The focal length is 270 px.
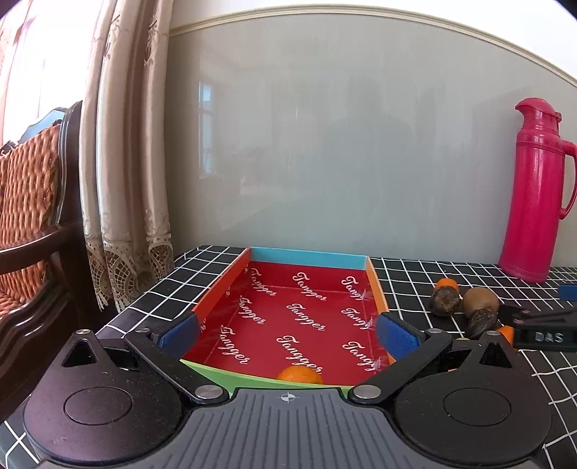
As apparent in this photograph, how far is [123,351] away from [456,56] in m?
0.689

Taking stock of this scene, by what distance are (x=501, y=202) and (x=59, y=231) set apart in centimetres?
99.0

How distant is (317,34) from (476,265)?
592 mm

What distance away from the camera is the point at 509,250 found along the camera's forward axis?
0.430 m

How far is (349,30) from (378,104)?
18.1cm

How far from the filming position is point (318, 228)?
1.815 feet

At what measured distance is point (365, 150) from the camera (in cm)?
49.1

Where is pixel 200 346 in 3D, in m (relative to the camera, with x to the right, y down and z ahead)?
(-0.080, 0.088, 0.225)

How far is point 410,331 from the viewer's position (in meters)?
0.103

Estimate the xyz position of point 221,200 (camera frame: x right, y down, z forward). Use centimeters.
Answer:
(-14.6, -10.8, 57.2)

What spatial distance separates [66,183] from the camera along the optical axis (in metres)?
0.472

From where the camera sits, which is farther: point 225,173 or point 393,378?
point 225,173

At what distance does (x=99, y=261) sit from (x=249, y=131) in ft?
1.394

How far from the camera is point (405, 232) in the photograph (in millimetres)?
522

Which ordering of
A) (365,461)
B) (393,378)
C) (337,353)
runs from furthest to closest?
1. (337,353)
2. (393,378)
3. (365,461)

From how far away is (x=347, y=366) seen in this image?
0.765 feet

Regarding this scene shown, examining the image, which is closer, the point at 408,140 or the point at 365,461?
the point at 365,461

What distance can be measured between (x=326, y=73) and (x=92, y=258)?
24.48 inches

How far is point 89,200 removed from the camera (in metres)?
0.437

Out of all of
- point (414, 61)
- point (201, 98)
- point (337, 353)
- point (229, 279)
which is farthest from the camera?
point (201, 98)

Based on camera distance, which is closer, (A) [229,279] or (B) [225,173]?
(A) [229,279]

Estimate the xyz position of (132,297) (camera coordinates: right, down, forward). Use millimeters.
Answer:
(-338, 104, 511)

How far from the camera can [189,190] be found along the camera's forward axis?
57.8cm
